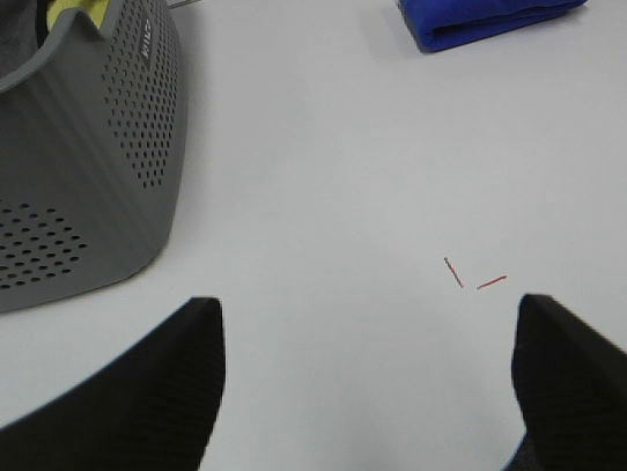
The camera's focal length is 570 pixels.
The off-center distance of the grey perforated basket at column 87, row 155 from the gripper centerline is 6.4 in to the left.
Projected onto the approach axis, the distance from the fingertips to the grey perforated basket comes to 8.8 in.
